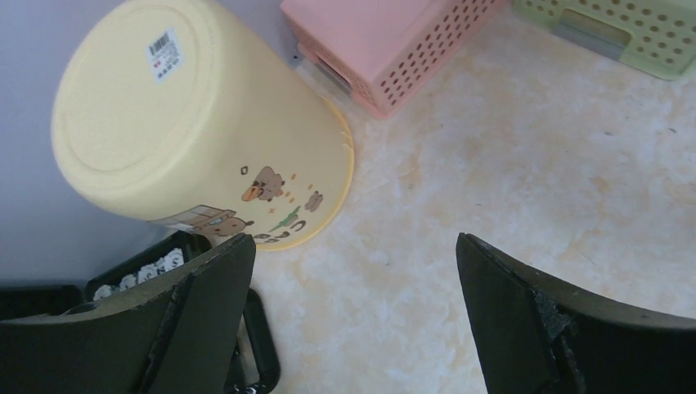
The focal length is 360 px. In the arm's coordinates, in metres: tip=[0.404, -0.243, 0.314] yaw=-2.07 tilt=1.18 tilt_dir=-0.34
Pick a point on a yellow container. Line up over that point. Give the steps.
Yellow container: pixel (203, 145)
Where the gripper would land: (442, 278)
Error right in the picture ≈ -0.138 m
Error up in the picture ≈ 0.086 m
Picture right, in the arm's axes = (cos(yaw), sin(yaw)) = (cos(-2.07), sin(-2.07)) = (-0.479, -0.878)
Picture up, in the arm's axes = (-sin(yaw), cos(yaw)) = (0.878, -0.479)
Move = error right * picture right + error up * picture up = -0.138 * (-0.479, -0.878) + 0.086 * (0.878, -0.479) = (0.142, 0.080) m
New position = tip + move = (0.404, -0.243) + (0.142, 0.080) = (0.546, -0.163) m
Distance to move = sqrt(0.142^2 + 0.080^2) = 0.163 m
Lined up to begin with (within 0.02 m)? 0.163 >= 0.02, so no
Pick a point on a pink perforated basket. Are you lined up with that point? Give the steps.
Pink perforated basket: pixel (382, 43)
Where the gripper would land: (442, 278)
Error right in the picture ≈ -0.039 m
Error up in the picture ≈ 0.261 m
Picture right, in the arm's axes = (cos(yaw), sin(yaw)) = (cos(-2.07), sin(-2.07)) = (-0.479, -0.878)
Picture up, in the arm's axes = (-sin(yaw), cos(yaw)) = (0.878, -0.479)
Move = error right * picture right + error up * picture up = -0.039 * (-0.479, -0.878) + 0.261 * (0.878, -0.479) = (0.248, -0.091) m
New position = tip + move = (0.404, -0.243) + (0.248, -0.091) = (0.652, -0.334) m
Distance to move = sqrt(0.248^2 + (-0.091)^2) = 0.264 m
Lined up (within 0.02 m)? 0.264 >= 0.02, so no
